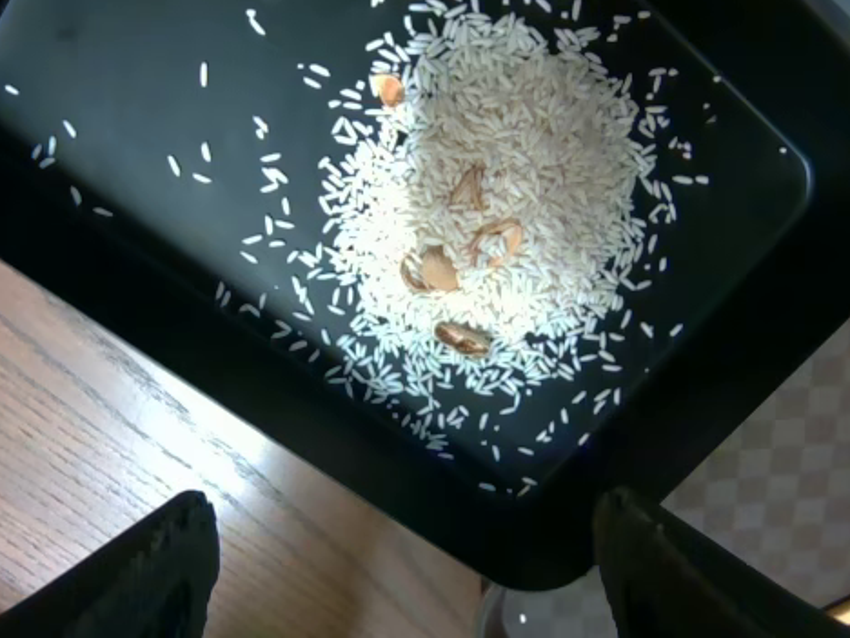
distance from fingertips to the black tray at (803, 228)	188mm
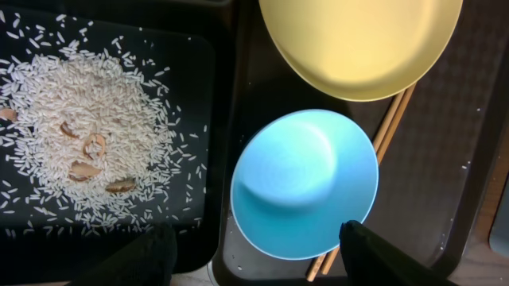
distance from fingertips to the light blue bowl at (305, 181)	156mm
